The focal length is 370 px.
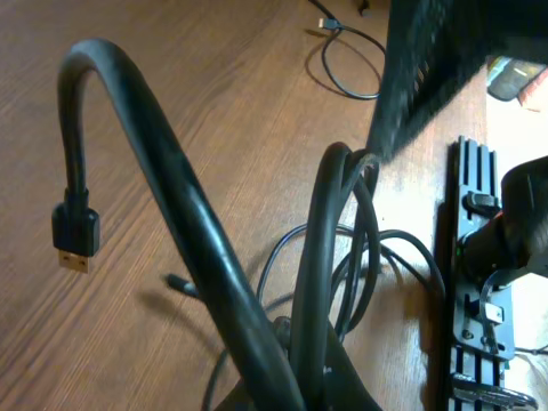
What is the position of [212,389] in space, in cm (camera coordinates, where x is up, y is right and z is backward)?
(-15.1, -4.9, -30.7)

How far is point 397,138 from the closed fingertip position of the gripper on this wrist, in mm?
90

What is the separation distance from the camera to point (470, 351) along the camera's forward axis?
34.4 cm

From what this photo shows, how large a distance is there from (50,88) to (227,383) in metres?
0.364

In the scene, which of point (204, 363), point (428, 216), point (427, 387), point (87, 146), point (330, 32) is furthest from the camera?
point (330, 32)

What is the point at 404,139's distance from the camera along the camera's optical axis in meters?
0.151

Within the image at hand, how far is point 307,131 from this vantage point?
1.556ft

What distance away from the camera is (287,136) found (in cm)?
46.2

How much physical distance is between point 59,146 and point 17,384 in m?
0.220

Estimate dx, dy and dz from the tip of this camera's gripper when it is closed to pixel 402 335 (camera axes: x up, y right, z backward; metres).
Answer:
(-0.096, 0.121, -0.266)

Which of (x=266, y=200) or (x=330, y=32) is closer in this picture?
(x=266, y=200)

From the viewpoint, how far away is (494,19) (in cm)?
14.3

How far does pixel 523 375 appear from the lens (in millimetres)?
1261

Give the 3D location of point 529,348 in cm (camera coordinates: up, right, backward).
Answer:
(-54.5, 96.8, -131.0)

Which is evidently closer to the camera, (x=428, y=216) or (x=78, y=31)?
(x=428, y=216)

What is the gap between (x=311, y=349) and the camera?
0.073 m

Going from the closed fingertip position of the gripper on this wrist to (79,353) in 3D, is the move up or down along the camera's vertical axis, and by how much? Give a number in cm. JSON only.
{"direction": "down", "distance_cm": 8.2}

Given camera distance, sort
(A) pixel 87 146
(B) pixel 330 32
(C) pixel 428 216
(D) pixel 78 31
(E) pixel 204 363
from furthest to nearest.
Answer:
1. (B) pixel 330 32
2. (D) pixel 78 31
3. (C) pixel 428 216
4. (A) pixel 87 146
5. (E) pixel 204 363

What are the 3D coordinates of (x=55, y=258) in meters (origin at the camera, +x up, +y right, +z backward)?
(-0.046, -0.188, -0.337)

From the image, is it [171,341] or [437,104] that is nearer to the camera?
[437,104]

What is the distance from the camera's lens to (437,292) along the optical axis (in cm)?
39.2

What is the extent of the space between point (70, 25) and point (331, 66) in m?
0.347

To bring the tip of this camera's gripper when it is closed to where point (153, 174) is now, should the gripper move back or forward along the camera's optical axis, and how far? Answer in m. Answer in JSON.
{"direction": "back", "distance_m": 0.034}

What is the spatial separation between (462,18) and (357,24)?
0.547 meters

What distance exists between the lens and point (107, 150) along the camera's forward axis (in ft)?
1.320

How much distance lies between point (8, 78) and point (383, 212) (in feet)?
1.444

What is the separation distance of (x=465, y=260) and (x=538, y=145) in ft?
6.733
